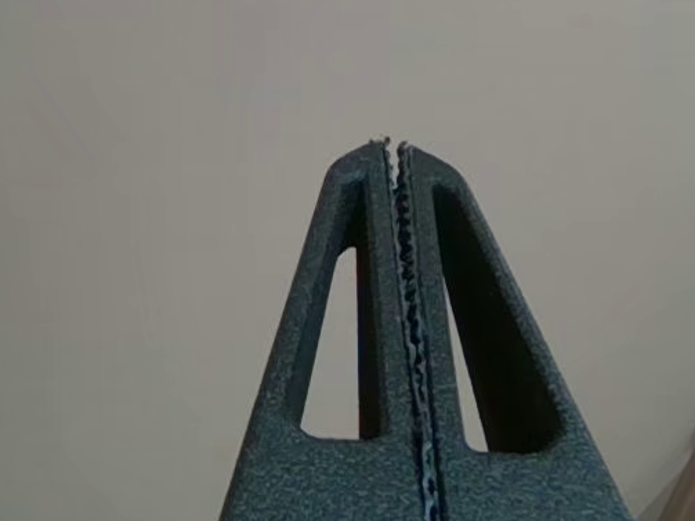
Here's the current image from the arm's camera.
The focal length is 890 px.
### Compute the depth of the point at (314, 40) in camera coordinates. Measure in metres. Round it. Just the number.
0.59

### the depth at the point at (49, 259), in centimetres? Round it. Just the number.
69

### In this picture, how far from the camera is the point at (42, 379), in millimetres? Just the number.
781

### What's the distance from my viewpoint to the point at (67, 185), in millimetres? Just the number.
653

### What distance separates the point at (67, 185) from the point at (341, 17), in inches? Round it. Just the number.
9

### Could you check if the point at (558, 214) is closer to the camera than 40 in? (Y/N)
Y

